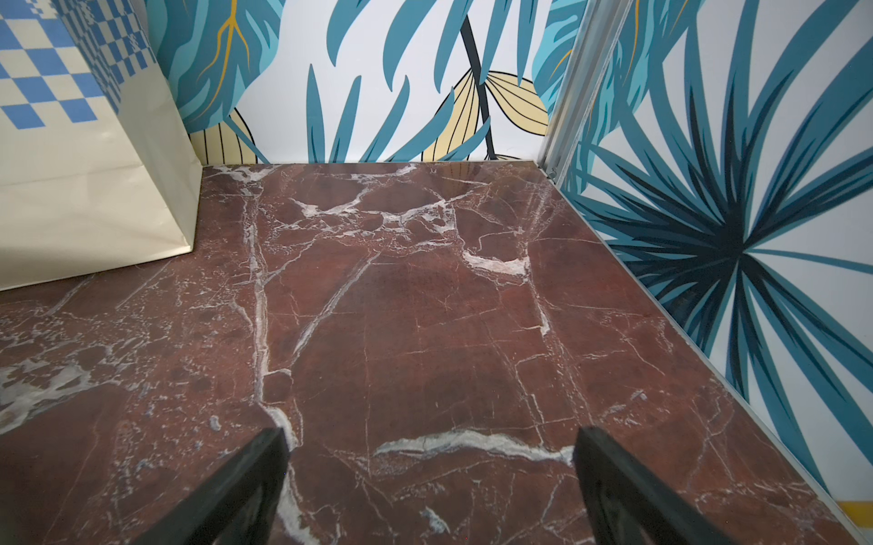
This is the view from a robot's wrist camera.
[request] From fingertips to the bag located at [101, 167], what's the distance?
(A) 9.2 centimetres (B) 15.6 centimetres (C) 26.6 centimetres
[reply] C
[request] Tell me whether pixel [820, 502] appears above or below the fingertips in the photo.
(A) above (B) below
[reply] B
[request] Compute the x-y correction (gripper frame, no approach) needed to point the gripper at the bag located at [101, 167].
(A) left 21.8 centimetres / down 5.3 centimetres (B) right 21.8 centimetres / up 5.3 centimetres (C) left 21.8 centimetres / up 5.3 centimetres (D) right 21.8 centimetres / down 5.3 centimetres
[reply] C
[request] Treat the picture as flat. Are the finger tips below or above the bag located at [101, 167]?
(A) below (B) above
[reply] A
